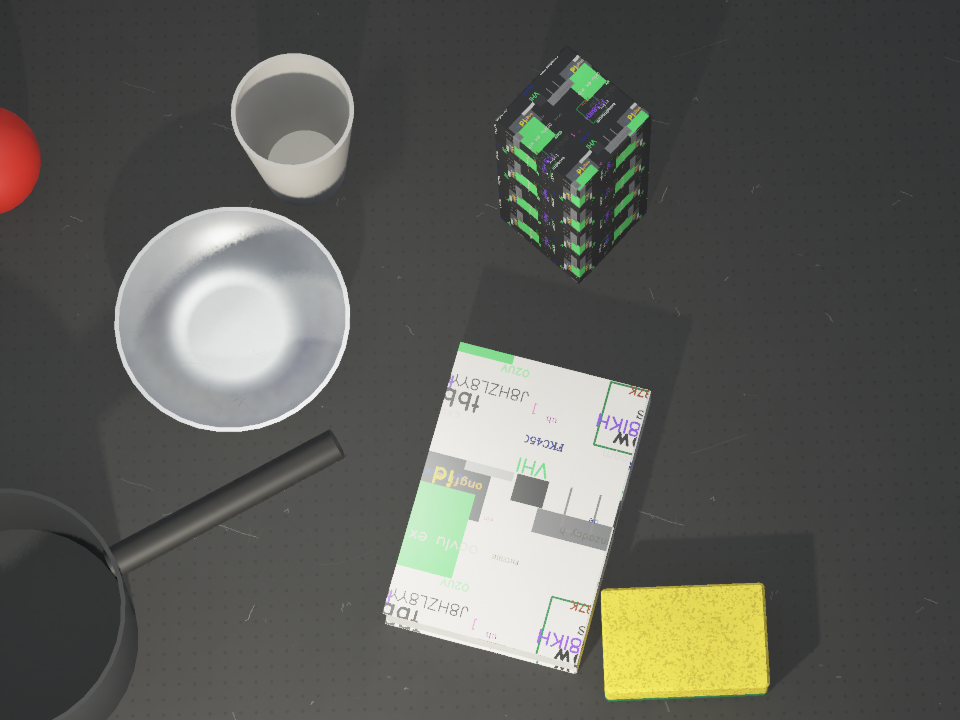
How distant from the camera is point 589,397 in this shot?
2516mm

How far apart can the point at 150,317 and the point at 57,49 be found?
0.220 metres

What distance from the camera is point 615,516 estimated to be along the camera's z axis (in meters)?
2.492

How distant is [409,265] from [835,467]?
33.1 centimetres

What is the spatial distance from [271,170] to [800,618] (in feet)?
1.555

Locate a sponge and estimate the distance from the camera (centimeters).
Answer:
(685,642), 246.6 centimeters

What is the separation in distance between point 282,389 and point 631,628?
0.299 meters

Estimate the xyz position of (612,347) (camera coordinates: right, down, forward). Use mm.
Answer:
(93, -9, 2559)

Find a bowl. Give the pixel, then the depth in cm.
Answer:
[232,319], 256.9 cm

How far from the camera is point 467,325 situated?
2.567 metres

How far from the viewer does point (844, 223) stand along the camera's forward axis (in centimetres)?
258.1

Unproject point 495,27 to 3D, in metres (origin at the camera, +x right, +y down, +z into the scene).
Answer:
(0.011, -0.239, 2.630)

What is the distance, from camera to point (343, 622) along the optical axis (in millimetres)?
2509

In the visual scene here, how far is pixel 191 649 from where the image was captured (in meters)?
2.506

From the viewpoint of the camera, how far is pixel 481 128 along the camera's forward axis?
2.609 m

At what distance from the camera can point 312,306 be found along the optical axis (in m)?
2.563
